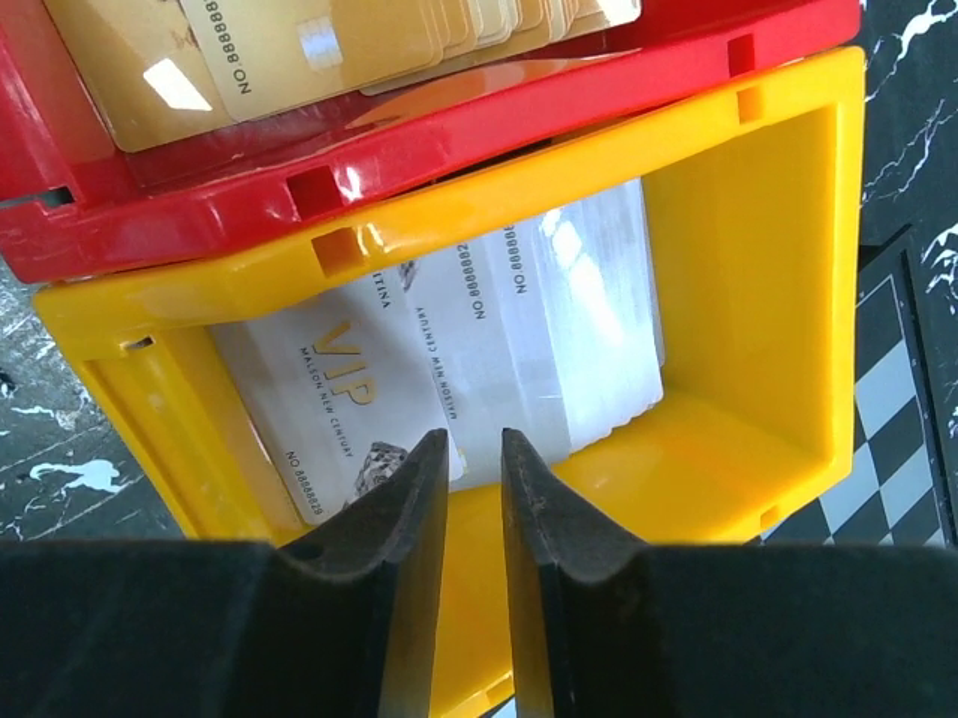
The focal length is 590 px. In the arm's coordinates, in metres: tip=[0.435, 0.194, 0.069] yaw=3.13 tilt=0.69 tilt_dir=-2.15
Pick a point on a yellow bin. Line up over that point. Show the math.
Yellow bin: at (764, 299)
Where the gripper would land: (433, 404)
Error right in the image ≈ 0.084 m
Error up in the image ≈ 0.032 m
Image right, in the arm's axes = (cos(yaw), sin(yaw)) = (cos(3.13), sin(3.13)) = (-1.000, 0.012)
Image up, in the arm's axes = (-sin(yaw), cos(yaw)) = (-0.012, -1.000)
Move = error right × image right + error up × image up = 0.084 × (-1.000, 0.012) + 0.032 × (-0.012, -1.000) = (-0.084, -0.031) m
Target = tip + move = (0.435, 0.194) + (-0.084, -0.031) = (0.351, 0.163) m
Length of the move = √((-0.084)² + (-0.031)²) = 0.090 m
Lined up before the move (within 0.02 m)? 0.090 ≥ 0.02, so no
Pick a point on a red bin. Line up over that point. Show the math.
Red bin: at (449, 135)
Where the gripper would land: (433, 404)
Error right in the image ≈ -0.017 m, after correcting for the viewing angle (in raw pixels, the point is right of the landing spot)
Error up in the image ≈ 0.071 m
Image right, in the arm's axes = (cos(yaw), sin(yaw)) = (cos(3.13), sin(3.13)) = (-1.000, 0.012)
Image up, in the arm's axes = (-sin(yaw), cos(yaw)) = (-0.012, -1.000)
Move = error right × image right + error up × image up = -0.017 × (-1.000, 0.012) + 0.071 × (-0.012, -1.000) = (0.016, -0.071) m
Target = tip + move = (0.435, 0.194) + (0.016, -0.071) = (0.451, 0.123) m
Length of the move = √(0.016² + (-0.071)²) = 0.073 m
Lined up before the move (within 0.02 m)? 0.073 ≥ 0.02, so no
